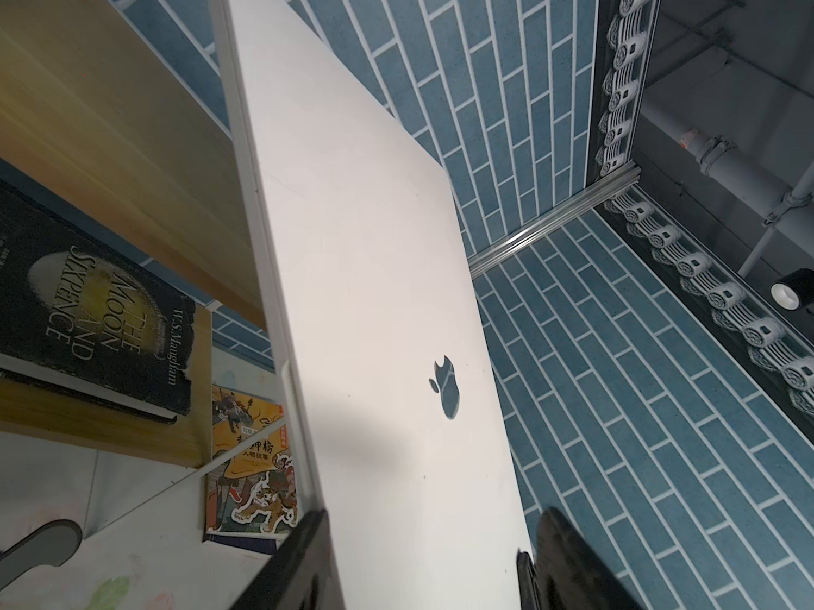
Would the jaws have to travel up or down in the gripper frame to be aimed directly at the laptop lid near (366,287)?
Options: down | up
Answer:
up
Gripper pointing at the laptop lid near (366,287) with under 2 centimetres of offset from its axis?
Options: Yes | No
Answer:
No
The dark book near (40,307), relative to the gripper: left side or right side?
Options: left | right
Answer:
left
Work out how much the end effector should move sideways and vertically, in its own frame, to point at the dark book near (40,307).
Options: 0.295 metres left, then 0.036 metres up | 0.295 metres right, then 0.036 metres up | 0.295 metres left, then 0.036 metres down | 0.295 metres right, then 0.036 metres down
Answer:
0.295 metres left, then 0.036 metres down
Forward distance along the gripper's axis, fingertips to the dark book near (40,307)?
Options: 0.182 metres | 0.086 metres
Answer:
0.182 metres
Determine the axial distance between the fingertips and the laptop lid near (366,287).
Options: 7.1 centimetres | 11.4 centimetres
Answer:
7.1 centimetres
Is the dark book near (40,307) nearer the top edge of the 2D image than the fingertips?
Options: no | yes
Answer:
yes
